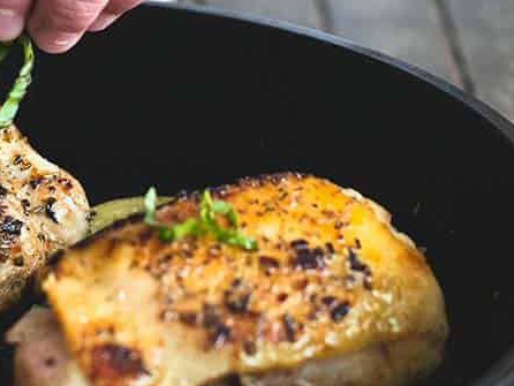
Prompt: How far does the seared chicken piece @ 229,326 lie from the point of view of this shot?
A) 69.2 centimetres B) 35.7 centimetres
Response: A

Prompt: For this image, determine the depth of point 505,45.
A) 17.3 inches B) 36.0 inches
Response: B

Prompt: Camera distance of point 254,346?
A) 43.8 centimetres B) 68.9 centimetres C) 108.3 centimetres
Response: B

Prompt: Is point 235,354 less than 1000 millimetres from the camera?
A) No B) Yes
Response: B

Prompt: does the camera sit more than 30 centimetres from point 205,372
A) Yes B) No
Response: A

